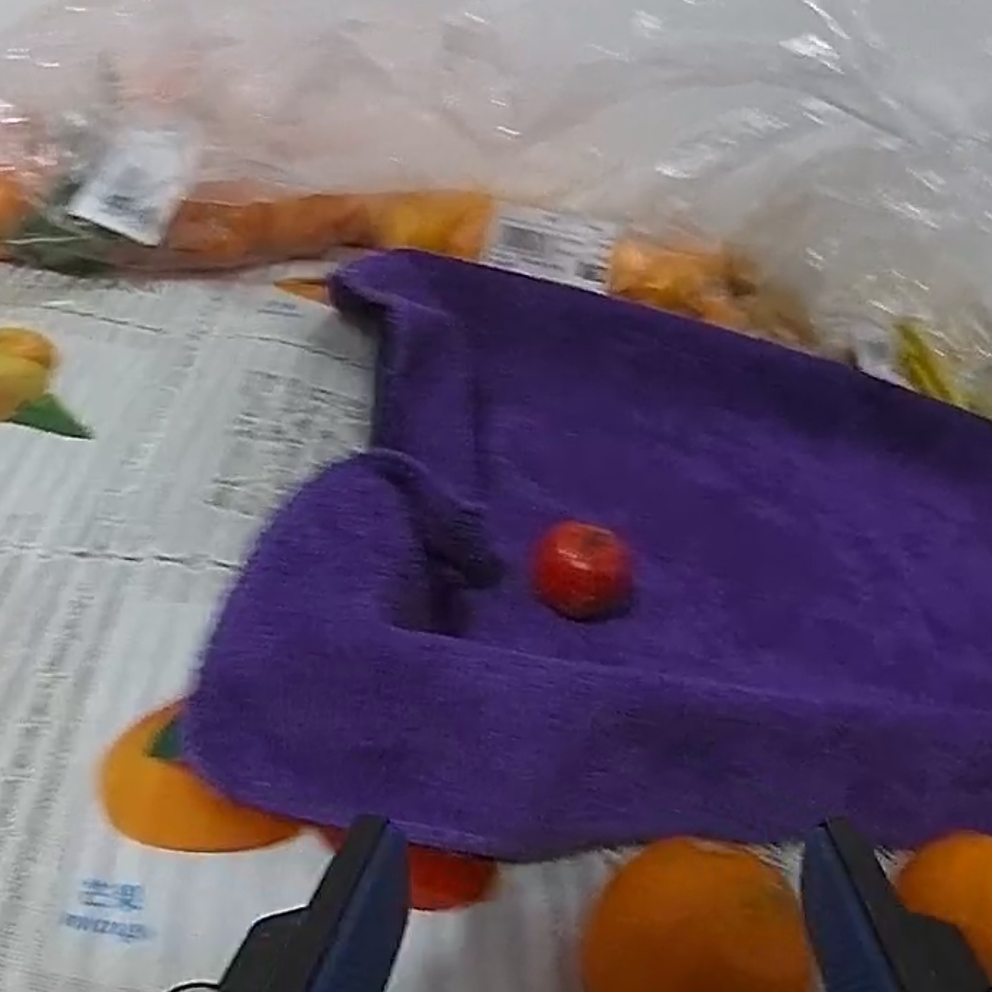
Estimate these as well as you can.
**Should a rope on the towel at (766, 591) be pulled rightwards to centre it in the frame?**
no

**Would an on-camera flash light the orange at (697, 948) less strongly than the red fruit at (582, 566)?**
no

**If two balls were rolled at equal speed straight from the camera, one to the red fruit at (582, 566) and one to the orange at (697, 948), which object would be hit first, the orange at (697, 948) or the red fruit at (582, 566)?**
the orange

